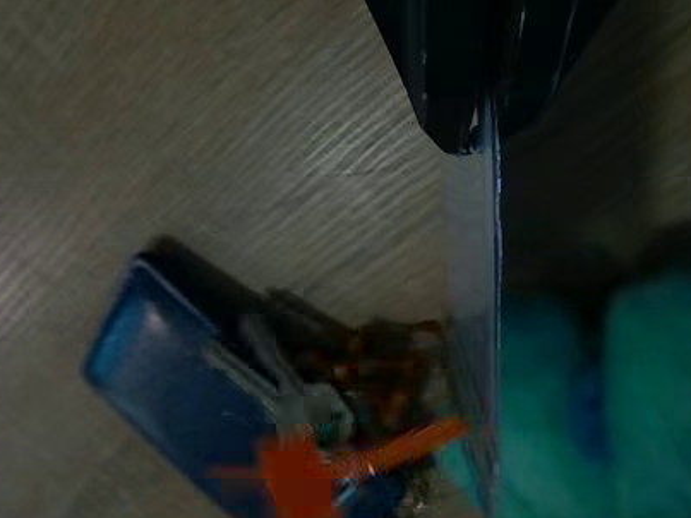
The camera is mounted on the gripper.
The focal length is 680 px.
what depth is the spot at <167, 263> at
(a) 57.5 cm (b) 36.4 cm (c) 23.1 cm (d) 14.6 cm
c
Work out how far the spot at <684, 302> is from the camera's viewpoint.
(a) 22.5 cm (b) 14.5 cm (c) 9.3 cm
b
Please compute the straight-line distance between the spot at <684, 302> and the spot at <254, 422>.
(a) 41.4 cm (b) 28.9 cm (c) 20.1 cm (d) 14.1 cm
d
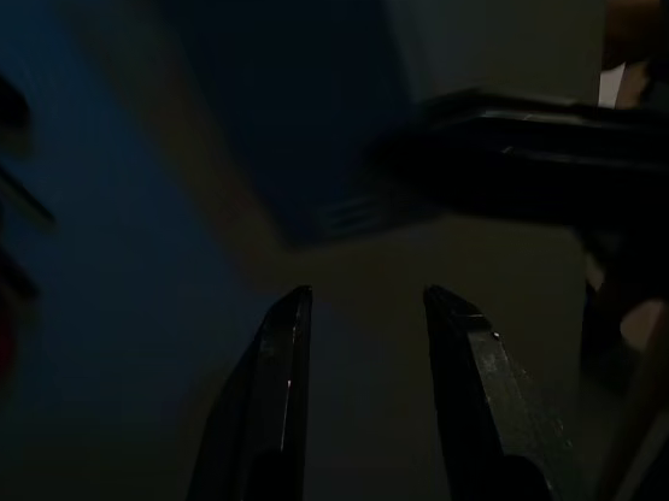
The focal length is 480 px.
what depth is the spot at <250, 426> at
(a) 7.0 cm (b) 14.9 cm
a
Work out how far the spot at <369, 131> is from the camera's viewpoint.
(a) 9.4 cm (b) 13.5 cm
b
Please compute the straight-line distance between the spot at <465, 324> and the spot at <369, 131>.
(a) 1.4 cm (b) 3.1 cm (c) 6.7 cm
c
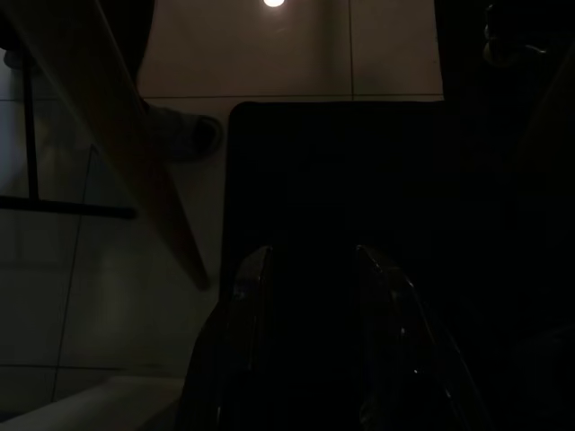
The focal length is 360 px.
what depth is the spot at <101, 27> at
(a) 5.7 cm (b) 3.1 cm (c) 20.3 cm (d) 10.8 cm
c
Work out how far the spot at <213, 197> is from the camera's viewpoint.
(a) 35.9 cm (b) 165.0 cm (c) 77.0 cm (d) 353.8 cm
c
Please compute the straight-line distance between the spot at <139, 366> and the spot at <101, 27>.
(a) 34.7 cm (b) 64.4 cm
b
